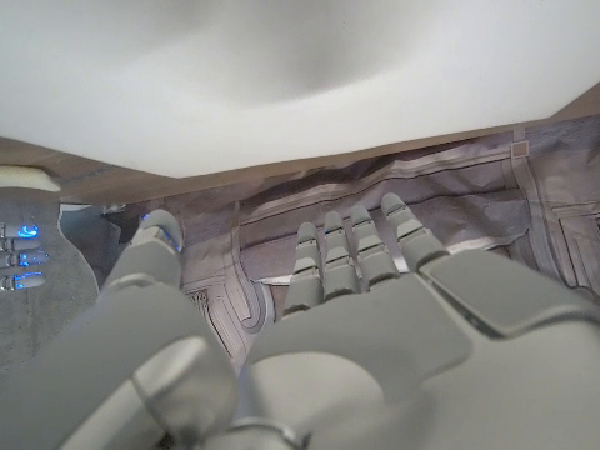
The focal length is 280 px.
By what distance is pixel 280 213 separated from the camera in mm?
606

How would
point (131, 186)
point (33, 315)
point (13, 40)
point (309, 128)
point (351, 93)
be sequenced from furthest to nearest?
point (33, 315)
point (131, 186)
point (309, 128)
point (351, 93)
point (13, 40)

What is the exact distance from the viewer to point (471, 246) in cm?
45.6

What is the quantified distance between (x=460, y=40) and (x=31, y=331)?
1.06 metres

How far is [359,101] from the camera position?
283 millimetres

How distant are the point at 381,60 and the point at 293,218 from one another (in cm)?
39.6

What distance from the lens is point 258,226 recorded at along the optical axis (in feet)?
2.04

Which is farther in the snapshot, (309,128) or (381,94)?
(309,128)

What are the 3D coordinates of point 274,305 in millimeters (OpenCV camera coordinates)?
(-58, 174, 657)

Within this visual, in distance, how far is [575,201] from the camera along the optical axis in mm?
401

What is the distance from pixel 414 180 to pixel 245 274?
1.312 feet

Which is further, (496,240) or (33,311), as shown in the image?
(33,311)

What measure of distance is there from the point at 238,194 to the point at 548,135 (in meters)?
0.61

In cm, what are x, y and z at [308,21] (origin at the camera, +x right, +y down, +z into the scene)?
(0.6, -11.7, 17.8)

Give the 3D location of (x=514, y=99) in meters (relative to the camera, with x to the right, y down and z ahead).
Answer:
(0.235, -0.126, 0.295)

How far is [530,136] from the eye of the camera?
1.431 feet

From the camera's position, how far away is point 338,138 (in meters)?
0.38

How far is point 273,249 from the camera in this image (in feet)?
1.99

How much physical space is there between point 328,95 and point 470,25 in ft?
0.40

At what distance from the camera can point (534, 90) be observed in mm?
277

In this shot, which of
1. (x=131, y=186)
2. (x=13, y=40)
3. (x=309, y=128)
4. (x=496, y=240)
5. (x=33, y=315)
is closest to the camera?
(x=13, y=40)

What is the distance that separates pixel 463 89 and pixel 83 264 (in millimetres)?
1014

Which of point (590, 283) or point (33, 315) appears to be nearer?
point (590, 283)
